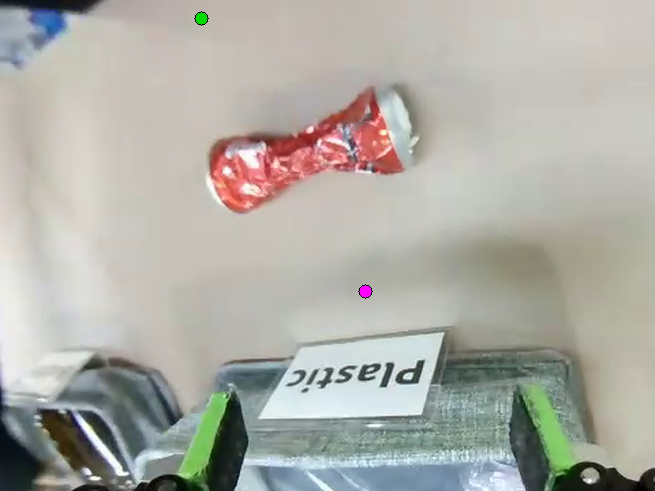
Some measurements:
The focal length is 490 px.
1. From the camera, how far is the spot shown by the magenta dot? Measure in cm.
32.7 cm
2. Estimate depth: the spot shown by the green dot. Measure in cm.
34.0 cm
